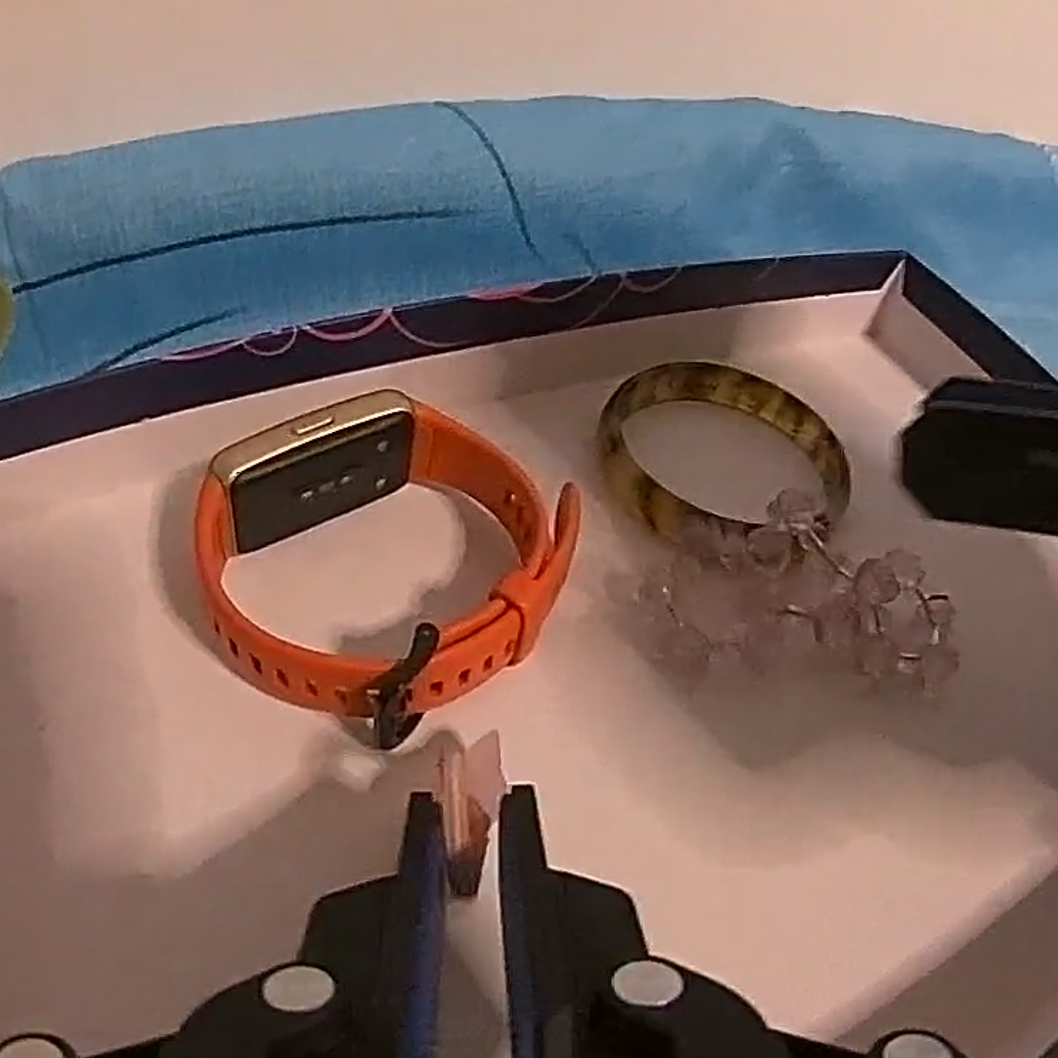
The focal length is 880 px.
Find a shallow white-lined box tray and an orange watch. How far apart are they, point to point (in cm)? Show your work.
Shallow white-lined box tray: pixel (33, 816), depth: about 13.2 cm
Orange watch: pixel (351, 455), depth: about 16.9 cm
Gap across the image: about 8.2 cm
Depth gap = 16.9 - 13.2 = 3.7 cm
Total distance = sqrt(gap across the image^2 + depth gap^2) = sqrt(8.2^2 + 3.7^2) = 9.0 cm
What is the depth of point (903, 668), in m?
0.166
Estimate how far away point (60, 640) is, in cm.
15.5
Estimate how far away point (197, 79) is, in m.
0.207
